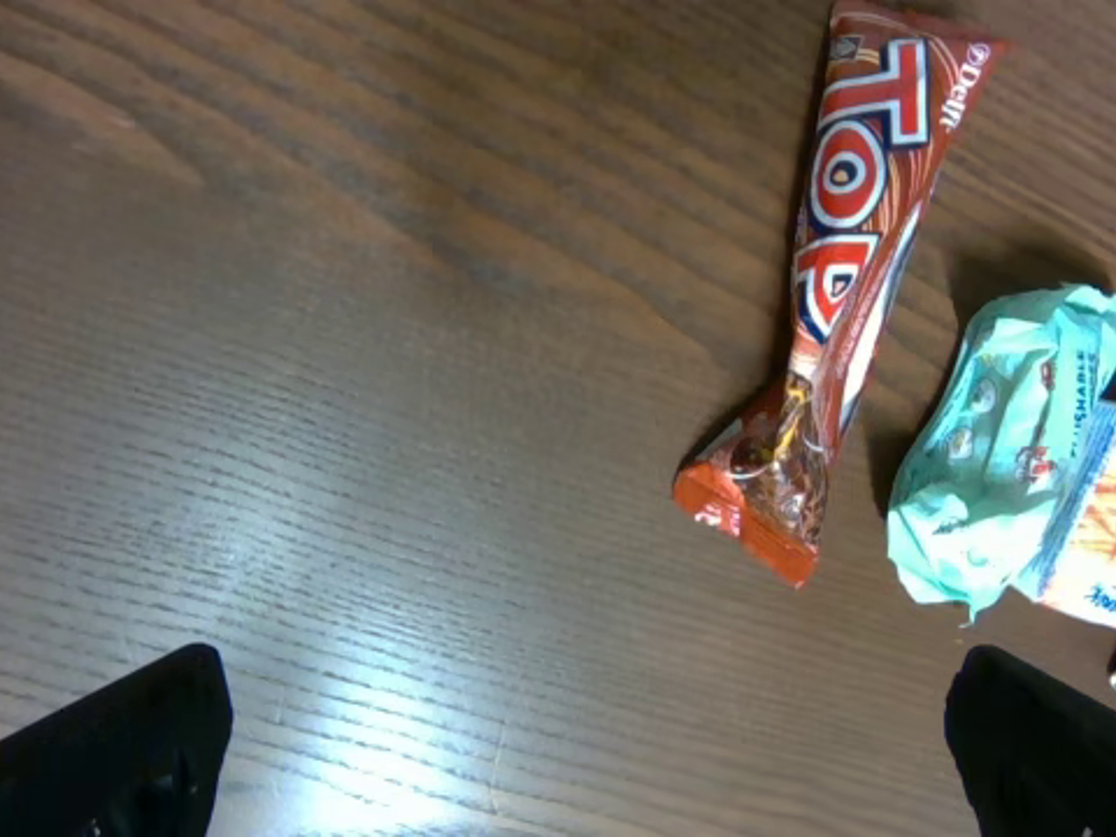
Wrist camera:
1. Which side of the image should the teal packet at pixel <996, 452> move toward to become horizontally centred?
1: right 2: left
2
2. For the orange packet at pixel <910, 61> to end up horizontally centred in the image, which way sideways does it need to move?
1: left 2: right
1
3. In image coordinates, must the teal packet at pixel <996, 452> move up or down to reach the orange packet at pixel <910, 61>?
1: up 2: down
1
